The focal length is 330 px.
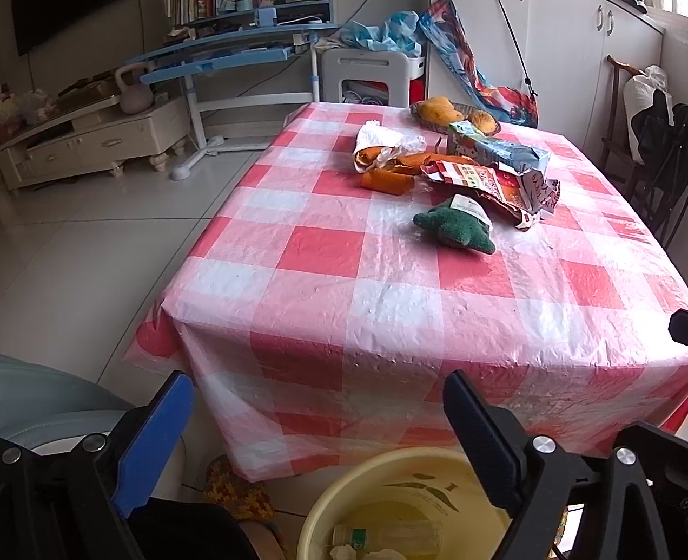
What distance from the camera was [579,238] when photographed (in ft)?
0.884

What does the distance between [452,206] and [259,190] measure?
180 mm

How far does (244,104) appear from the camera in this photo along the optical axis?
4.283 ft

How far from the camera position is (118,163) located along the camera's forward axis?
1.347 metres

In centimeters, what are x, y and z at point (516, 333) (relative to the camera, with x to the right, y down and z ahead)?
(10.9, 3.3, 18.9)

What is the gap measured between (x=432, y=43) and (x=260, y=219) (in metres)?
1.166

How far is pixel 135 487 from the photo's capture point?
6.1 cm

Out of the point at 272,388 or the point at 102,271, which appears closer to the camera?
the point at 272,388

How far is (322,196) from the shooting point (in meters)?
0.304

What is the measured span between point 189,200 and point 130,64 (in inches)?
28.31

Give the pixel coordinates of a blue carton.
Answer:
(497, 150)

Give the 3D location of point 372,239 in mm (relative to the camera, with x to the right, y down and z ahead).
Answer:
(22, -32, 258)

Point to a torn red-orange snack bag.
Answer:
(486, 186)

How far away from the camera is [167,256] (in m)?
0.920

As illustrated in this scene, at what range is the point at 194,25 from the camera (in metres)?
1.089

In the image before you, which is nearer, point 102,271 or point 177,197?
point 102,271

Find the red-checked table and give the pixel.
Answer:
(372,299)

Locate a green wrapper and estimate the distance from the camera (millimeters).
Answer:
(456, 226), 233 millimeters

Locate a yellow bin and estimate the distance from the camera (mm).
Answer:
(318,532), 259 mm

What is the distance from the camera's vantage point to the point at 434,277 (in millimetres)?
227

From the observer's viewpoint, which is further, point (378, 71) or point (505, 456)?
point (378, 71)

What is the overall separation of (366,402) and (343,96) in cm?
130.2

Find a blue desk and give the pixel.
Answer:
(221,56)
